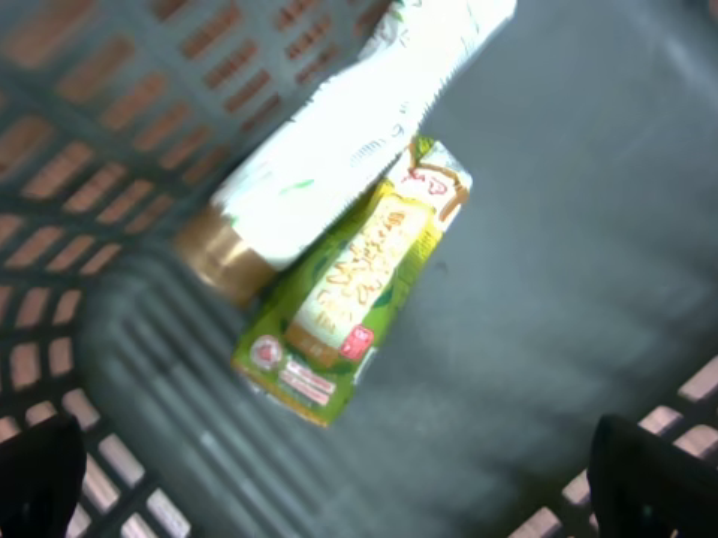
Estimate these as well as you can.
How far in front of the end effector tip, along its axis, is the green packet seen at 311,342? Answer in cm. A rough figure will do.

The green packet seen at 311,342: 10 centimeters.

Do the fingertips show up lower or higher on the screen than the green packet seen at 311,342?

The fingertips are lower in the photo.

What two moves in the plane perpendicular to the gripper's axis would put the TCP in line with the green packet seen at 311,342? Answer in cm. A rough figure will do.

Move 1 centimeter to the left and 5 centimeters down.

